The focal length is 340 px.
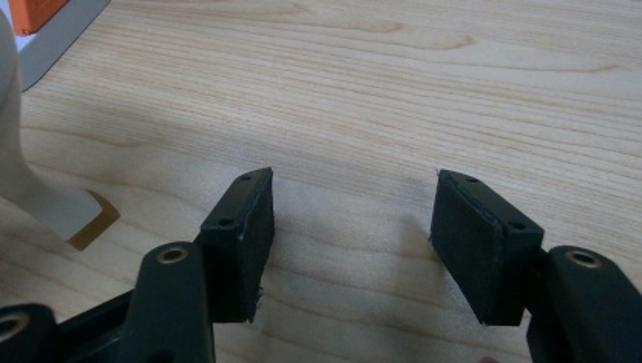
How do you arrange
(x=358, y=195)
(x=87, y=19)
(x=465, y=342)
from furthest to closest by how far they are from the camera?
(x=87, y=19) > (x=358, y=195) > (x=465, y=342)

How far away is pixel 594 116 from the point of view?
0.451 feet

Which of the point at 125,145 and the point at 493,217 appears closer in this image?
the point at 493,217

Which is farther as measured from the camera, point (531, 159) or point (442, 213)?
point (531, 159)

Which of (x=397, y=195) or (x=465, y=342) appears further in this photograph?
(x=397, y=195)

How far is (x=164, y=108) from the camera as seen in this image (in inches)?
5.21

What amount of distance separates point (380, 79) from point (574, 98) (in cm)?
8.3

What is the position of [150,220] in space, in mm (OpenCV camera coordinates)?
(-56, 13, 110)

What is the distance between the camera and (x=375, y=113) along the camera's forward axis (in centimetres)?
13.5

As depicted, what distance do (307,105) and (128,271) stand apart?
8.6 cm

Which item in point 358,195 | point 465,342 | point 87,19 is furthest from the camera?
point 87,19

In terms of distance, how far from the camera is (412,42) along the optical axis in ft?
0.511

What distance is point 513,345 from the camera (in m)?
0.096

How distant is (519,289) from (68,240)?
121mm

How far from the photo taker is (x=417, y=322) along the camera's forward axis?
0.098 metres

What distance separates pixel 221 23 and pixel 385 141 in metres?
0.097

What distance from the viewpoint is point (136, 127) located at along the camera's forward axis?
0.128 m

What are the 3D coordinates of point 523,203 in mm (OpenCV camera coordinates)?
(72, 8, 118)

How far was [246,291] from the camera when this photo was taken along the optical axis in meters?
0.068

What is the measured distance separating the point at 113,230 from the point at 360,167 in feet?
0.281

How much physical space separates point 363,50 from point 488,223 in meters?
0.108

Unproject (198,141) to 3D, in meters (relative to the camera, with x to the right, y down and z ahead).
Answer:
(-0.046, -0.015, 0.126)

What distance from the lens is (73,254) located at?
0.340 feet
